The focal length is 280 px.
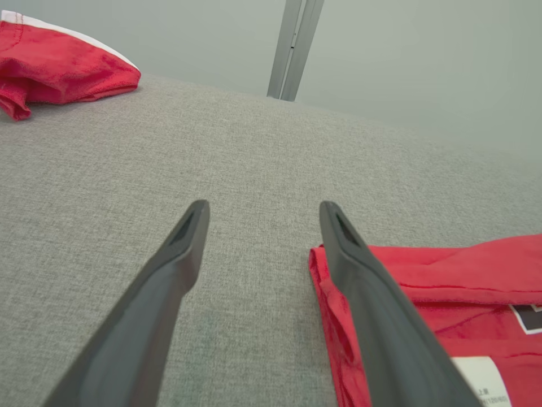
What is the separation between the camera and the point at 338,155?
0.282 meters

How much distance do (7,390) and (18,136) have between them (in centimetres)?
19.2

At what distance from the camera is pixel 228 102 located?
33.2cm

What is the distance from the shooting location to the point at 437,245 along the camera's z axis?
0.714 ft

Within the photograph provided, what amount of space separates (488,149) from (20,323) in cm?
55.2

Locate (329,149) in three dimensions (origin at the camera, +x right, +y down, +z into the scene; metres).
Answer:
(0.061, -0.056, 0.287)

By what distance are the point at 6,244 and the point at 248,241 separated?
0.140 metres

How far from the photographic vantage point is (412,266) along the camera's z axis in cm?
18.9

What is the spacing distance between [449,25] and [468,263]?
0.655m

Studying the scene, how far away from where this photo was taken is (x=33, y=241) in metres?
0.149

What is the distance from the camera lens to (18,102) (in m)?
0.206

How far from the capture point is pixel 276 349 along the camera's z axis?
142 mm

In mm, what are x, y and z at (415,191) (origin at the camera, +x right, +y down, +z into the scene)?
(135, -12, 263)

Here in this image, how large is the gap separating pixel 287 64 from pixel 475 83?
483 millimetres

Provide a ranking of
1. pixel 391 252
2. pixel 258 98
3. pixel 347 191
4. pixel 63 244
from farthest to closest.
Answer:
pixel 258 98, pixel 347 191, pixel 391 252, pixel 63 244

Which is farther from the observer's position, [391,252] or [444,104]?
[444,104]

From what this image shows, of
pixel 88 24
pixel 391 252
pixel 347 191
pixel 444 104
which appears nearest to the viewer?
pixel 391 252

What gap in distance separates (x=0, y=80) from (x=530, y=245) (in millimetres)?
442

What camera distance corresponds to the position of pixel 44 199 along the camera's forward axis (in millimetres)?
169

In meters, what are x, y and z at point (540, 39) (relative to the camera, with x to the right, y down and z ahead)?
(0.637, -0.386, 0.630)

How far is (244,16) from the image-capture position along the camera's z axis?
576mm

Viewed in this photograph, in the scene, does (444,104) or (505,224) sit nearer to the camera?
(505,224)

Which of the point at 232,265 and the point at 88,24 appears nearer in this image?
the point at 232,265
